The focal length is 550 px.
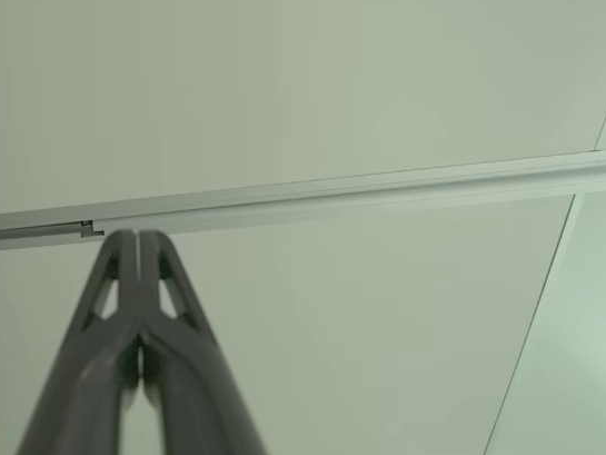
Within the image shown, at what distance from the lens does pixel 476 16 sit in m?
0.759

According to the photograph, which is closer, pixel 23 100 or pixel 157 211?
pixel 23 100

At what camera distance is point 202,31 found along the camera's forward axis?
65.5 centimetres

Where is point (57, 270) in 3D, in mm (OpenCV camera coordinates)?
(-359, 67, 756)

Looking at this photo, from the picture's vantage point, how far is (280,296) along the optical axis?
896 mm

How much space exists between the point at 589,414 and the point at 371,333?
23.11 inches

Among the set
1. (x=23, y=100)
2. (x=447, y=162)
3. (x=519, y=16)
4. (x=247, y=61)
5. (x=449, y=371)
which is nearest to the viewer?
(x=23, y=100)

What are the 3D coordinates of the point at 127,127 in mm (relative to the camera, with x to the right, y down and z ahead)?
(-225, -133, 683)

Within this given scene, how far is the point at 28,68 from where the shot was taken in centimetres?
59.5

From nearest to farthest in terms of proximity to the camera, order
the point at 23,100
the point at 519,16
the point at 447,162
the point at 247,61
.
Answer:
1. the point at 23,100
2. the point at 247,61
3. the point at 519,16
4. the point at 447,162

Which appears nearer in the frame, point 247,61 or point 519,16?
point 247,61

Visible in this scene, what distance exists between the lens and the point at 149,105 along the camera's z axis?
0.678 meters

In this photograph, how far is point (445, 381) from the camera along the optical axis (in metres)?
1.118

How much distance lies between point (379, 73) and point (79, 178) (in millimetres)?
424

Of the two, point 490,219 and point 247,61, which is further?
point 490,219

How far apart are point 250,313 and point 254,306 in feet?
0.046

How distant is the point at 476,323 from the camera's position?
3.468ft

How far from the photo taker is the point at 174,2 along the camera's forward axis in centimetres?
62.5

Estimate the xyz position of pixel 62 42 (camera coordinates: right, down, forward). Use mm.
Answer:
(-280, -223, 597)

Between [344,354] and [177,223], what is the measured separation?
40.8 centimetres

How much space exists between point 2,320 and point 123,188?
0.296 meters

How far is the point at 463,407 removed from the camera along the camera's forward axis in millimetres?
1178

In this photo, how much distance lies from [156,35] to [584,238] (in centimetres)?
75.8
